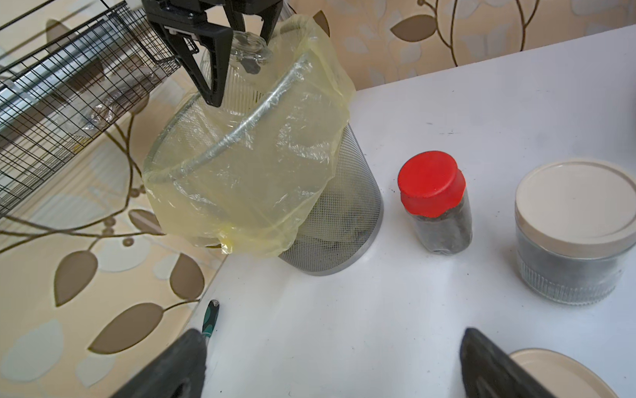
### From this vantage point, how far off is the surface at [107, 311]? Spell it out.
Forty-nine centimetres.

### What's the camera's distance to the surface at [178, 244]? Spell it out.
Fifty-seven centimetres.

### Please tell me the depth of the surface at [459, 295] as seen from the camera. Spell it out.
Thirty-one centimetres.

